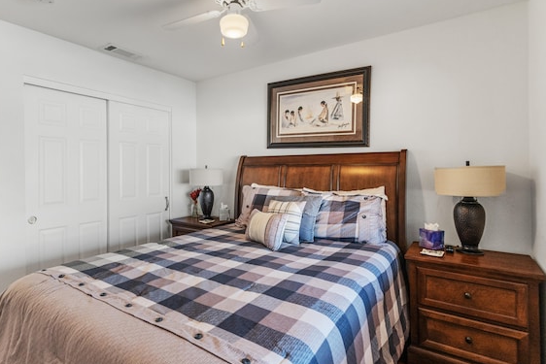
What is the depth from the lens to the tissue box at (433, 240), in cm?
225.0
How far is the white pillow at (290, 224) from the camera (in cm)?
236.9
